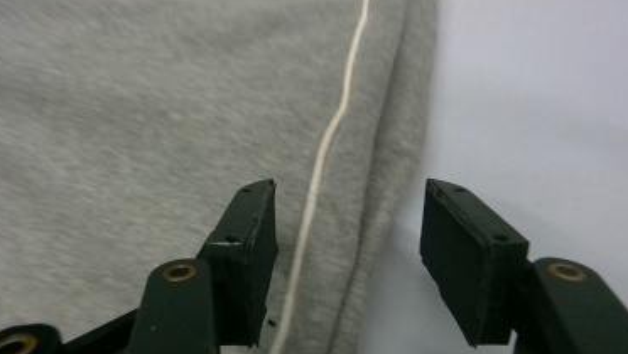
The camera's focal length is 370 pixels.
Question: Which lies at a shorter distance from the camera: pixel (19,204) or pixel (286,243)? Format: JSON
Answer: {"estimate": "pixel (286,243)"}

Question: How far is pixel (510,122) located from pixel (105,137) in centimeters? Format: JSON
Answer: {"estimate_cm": 17.0}

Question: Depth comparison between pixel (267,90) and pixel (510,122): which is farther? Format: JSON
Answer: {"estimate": "pixel (267,90)"}

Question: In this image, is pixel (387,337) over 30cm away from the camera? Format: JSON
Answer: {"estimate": false}

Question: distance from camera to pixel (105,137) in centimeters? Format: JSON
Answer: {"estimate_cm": 16.2}

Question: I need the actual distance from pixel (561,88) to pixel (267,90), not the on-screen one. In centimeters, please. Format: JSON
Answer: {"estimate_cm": 12.3}

